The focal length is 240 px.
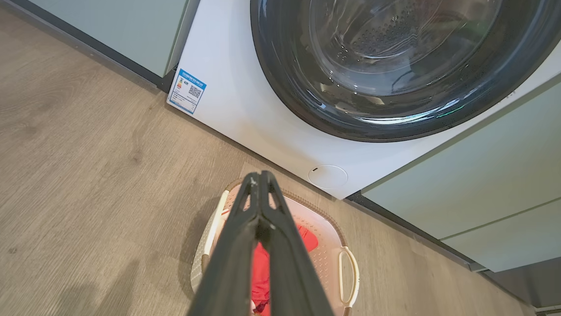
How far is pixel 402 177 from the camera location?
2.261ft

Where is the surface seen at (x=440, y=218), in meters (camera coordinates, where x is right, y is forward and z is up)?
(0.525, 0.820, -0.199)

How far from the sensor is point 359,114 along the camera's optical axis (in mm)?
507

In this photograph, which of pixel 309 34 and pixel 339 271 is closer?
pixel 309 34

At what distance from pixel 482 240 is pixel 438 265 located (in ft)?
0.615

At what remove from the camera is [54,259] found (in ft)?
1.160

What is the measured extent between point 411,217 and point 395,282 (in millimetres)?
214

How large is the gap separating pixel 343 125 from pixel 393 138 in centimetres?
11.0

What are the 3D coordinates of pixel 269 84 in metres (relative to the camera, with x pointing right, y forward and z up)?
(-0.023, 0.483, 0.150)

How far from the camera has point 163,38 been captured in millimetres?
486

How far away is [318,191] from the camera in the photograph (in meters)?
0.800

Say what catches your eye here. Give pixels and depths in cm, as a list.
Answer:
- laundry basket (330, 253): 53.7 cm

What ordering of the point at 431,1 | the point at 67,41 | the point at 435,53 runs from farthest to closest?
1. the point at 67,41
2. the point at 435,53
3. the point at 431,1

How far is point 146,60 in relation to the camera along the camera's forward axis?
53.2cm

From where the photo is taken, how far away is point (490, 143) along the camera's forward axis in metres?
0.569

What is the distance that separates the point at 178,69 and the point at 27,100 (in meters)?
0.316

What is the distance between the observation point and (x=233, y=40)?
17.94 inches

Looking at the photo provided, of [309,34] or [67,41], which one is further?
[67,41]
